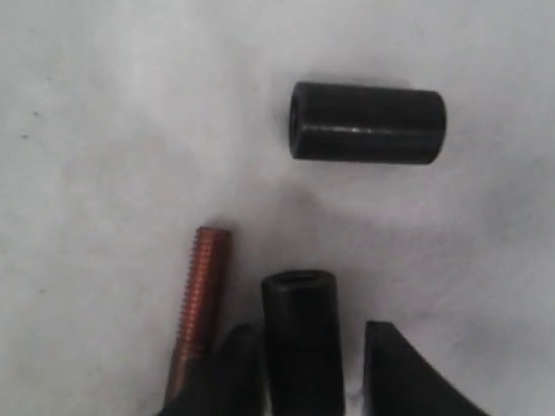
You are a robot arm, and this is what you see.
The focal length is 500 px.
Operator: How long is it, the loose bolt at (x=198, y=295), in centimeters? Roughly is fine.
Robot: Roughly 3 cm at its longest.
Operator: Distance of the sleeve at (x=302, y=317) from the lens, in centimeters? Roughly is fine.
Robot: About 11 cm from the camera.
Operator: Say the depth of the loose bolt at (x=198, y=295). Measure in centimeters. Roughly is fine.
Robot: 11 cm from the camera.
